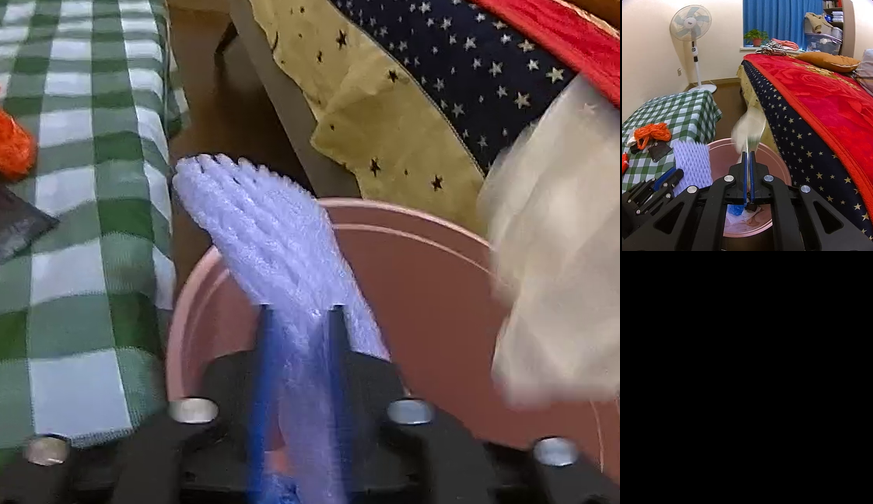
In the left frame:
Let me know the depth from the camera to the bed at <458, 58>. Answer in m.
The camera is separated from the bed at <458, 58> by 0.360 meters.
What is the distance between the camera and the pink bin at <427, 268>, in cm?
From where the picture was taken, the pink bin at <427, 268> is about 32.0 centimeters away.
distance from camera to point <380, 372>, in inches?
Looking through the camera, point <380, 372> is about 3.8 inches away.
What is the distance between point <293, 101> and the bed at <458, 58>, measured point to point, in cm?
As the crow flies, point <293, 101> to the bed at <458, 58> is 37.1 centimeters.
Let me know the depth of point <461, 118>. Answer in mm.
The range from the camera to point <461, 118> is 360 millimeters.
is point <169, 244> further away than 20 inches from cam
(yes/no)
no
